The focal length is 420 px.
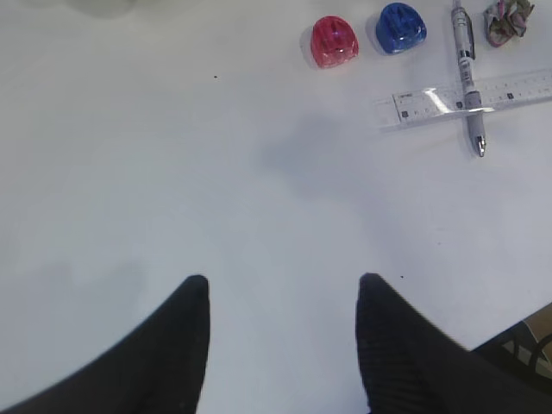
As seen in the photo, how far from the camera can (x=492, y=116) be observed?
36.4 centimetres

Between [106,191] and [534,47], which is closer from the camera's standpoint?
[106,191]

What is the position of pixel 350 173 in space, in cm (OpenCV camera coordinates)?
(6.1, -1.6, 34.8)

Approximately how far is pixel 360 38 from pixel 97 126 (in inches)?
9.44

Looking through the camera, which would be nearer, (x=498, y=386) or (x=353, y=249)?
(x=498, y=386)

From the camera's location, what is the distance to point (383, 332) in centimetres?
9.5

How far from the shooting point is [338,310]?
32.1 centimetres

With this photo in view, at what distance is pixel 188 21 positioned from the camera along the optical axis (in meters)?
0.38

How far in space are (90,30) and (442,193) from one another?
0.33 metres

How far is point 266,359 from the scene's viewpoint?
31.1 cm

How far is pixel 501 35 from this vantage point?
0.37 meters

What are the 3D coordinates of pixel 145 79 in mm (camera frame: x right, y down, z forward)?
(-112, -97, 364)

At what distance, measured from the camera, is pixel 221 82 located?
0.37 meters

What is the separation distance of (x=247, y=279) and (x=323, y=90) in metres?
0.17

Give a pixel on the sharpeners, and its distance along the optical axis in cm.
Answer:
[334,41], 36.0 cm

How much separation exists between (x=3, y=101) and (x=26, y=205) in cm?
9.4

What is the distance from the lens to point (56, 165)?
0.34 m
